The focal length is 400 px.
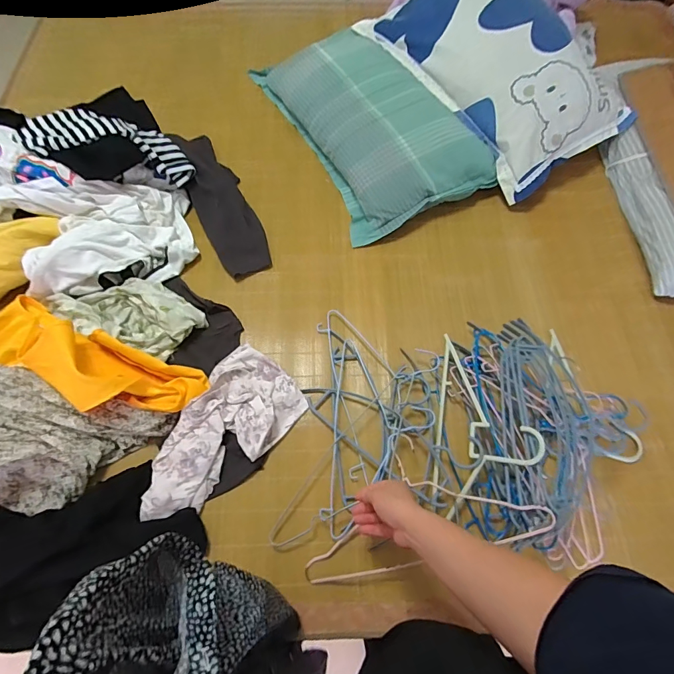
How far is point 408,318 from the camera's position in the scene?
34.79 inches

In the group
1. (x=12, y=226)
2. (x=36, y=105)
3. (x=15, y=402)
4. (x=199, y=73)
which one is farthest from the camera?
(x=199, y=73)

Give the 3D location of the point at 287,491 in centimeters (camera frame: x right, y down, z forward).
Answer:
(-9.0, 28.1, 72.4)

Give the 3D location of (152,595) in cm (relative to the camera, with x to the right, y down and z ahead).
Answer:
(-18.4, 25.8, 39.8)

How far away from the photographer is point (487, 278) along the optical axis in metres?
0.920

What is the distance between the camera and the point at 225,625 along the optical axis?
45.4cm

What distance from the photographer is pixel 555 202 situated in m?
1.001

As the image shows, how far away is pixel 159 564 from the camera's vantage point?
1.445 ft

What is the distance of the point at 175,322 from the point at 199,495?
332 millimetres

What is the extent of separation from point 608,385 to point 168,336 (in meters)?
0.906

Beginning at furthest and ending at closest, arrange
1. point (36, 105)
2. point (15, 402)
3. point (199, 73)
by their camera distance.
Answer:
point (199, 73) > point (36, 105) > point (15, 402)

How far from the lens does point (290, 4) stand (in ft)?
4.429

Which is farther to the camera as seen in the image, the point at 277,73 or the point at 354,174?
the point at 277,73

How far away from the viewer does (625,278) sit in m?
0.920

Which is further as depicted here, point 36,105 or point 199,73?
point 199,73

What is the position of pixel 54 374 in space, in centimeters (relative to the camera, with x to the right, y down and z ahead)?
(-49.3, 6.5, 69.4)

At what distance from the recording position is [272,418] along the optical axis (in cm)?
73.8

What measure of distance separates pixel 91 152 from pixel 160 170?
0.131 metres

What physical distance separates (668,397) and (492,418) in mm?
387

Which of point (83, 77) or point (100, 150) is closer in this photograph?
point (100, 150)

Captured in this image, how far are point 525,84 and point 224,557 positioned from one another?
116.9cm

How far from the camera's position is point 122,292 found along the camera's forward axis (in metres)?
0.815

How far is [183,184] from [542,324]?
0.879 meters
